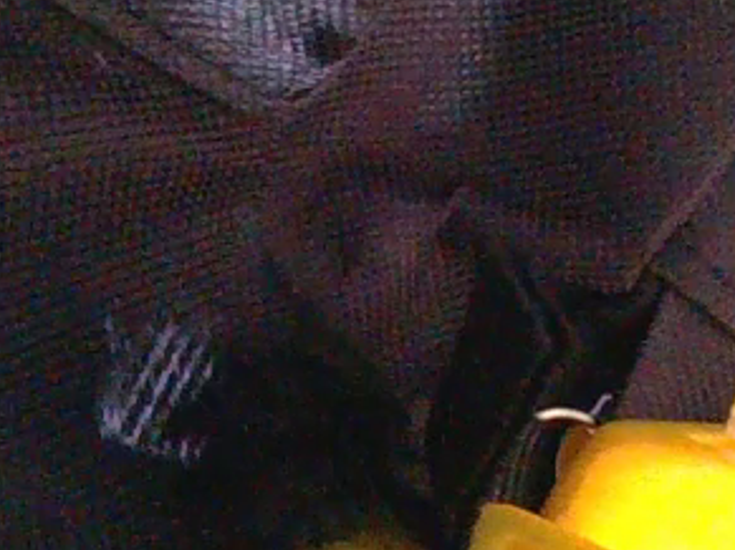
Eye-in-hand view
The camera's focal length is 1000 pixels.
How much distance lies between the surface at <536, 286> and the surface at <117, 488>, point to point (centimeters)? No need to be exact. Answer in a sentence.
The segment joining the surface at <536, 286> and the surface at <117, 488> has a length of 4 cm.
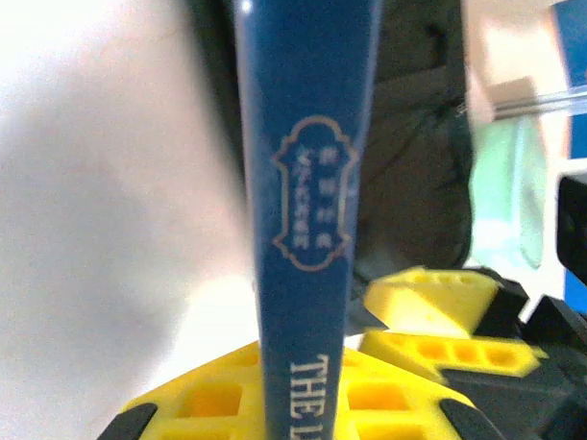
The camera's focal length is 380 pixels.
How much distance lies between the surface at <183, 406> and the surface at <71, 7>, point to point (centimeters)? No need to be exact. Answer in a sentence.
The segment joining the surface at <183, 406> and the surface at <71, 7> has a length of 21 cm.
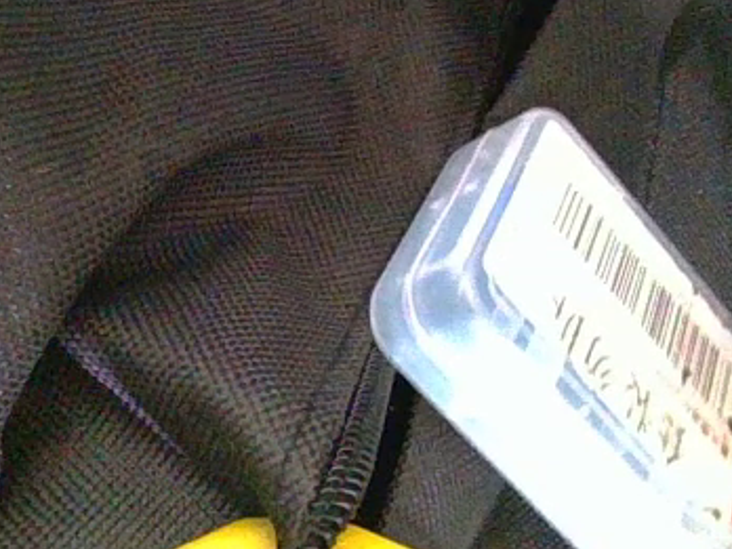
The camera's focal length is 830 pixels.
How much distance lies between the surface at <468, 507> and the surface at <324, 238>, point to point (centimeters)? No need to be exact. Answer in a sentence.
The segment joining the surface at <468, 507> and the surface at <324, 238> has a length of 4 cm.
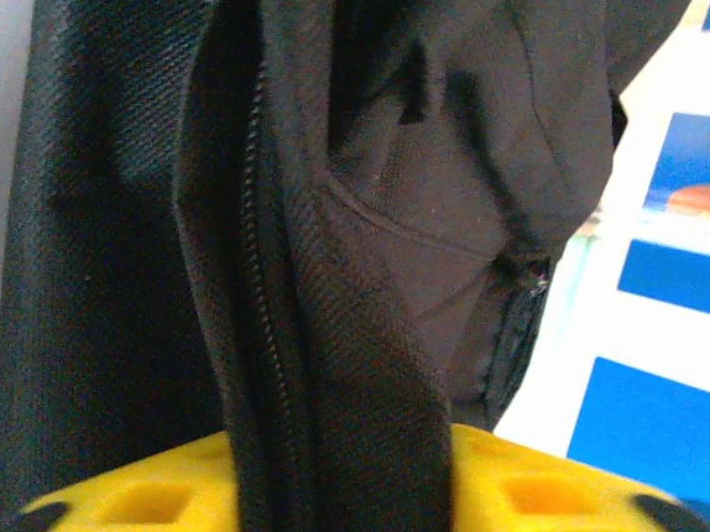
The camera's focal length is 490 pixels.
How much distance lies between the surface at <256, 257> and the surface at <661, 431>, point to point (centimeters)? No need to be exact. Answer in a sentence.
The segment joining the surface at <256, 257> and the surface at <661, 431> has a length of 85 cm.
